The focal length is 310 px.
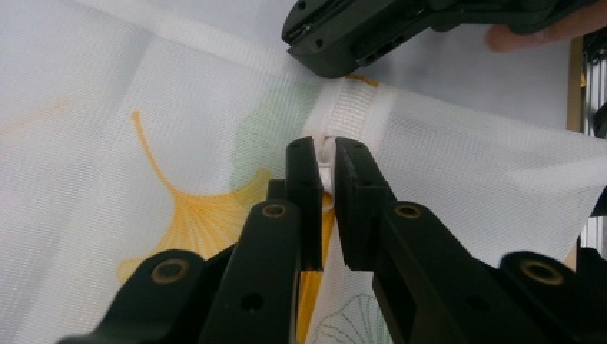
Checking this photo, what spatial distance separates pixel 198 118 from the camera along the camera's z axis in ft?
0.350

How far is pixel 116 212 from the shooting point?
0.312 feet

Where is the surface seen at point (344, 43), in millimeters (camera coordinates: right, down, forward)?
(13, -40, 96)

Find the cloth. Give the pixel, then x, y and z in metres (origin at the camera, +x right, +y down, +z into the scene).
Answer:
(143, 86), at (-0.054, -0.029, 0.105)

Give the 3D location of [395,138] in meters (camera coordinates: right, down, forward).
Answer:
(0.036, -0.013, 0.120)

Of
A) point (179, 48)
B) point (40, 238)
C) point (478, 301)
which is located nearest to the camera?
point (478, 301)

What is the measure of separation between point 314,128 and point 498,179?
0.254ft

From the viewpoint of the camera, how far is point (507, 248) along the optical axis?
12.2 cm

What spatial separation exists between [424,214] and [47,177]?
0.106m

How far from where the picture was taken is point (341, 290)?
10.6cm

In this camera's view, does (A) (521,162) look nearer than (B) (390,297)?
No

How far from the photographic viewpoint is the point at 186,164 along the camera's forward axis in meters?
0.103

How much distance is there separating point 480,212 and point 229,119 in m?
0.102

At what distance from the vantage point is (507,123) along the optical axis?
126mm

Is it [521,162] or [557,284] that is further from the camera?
[521,162]

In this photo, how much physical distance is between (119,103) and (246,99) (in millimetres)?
42

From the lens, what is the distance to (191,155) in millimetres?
104

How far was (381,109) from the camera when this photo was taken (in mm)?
120
